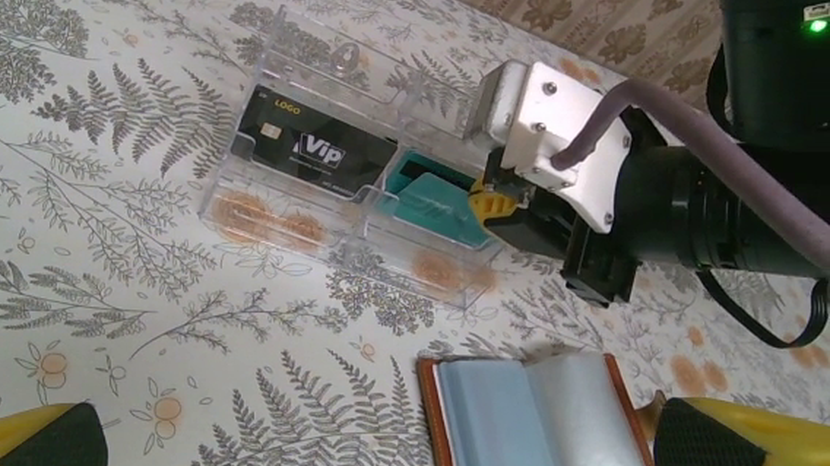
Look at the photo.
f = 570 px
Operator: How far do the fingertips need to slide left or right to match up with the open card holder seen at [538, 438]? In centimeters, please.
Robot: 10.7 cm to the right
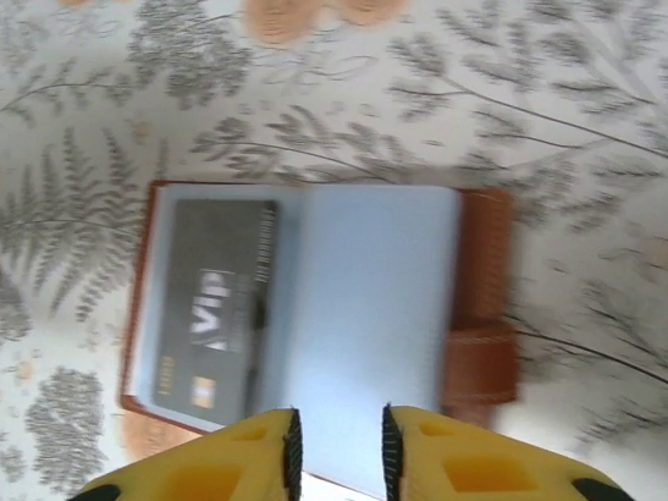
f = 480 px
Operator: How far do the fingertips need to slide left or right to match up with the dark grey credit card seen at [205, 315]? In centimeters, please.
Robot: 5.2 cm to the left
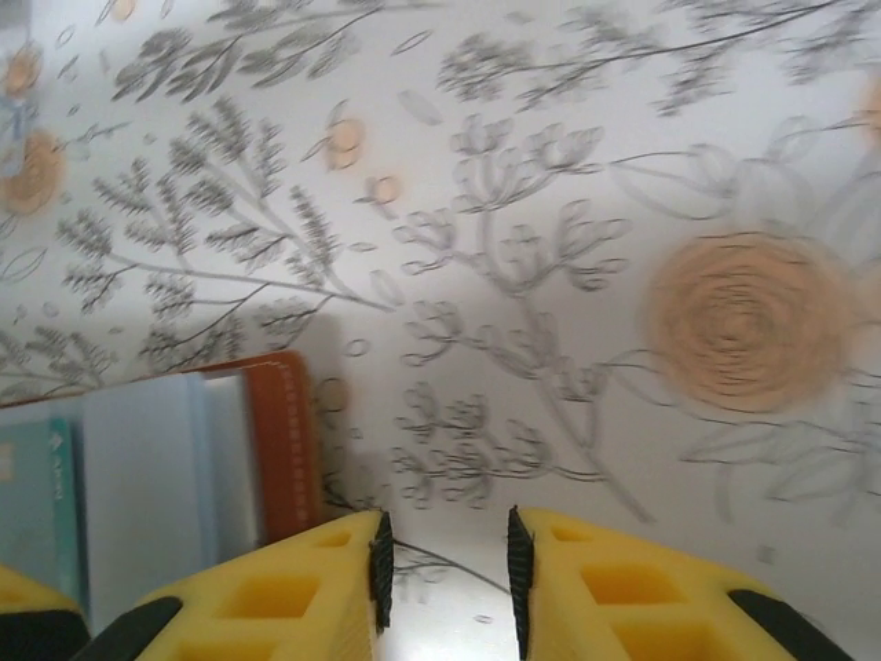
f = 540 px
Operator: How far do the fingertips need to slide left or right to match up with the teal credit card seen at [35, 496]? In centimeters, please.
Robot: 10.6 cm to the left
